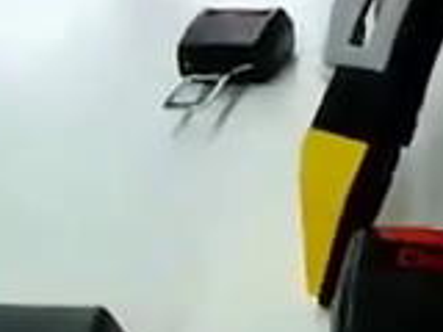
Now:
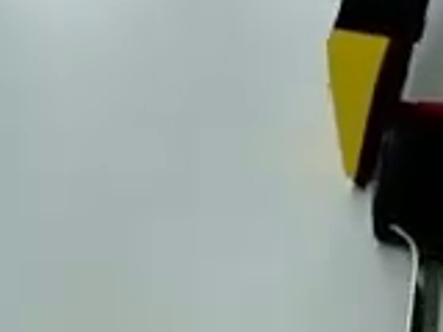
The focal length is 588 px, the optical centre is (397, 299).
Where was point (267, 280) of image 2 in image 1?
[12, 273]
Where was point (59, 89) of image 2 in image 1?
out of view
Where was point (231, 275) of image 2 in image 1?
out of view
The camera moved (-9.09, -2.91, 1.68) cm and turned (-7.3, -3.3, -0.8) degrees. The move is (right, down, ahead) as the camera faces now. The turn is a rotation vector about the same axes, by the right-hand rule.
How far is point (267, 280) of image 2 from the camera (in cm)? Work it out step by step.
In image 1: (12, 273)
Lens distortion: too large to triangulate
Depth by eye ≈ 16.8 cm
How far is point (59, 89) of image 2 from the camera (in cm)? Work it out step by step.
In image 1: out of view, so can't triangulate
Depth by eye ≈ 22.5 cm
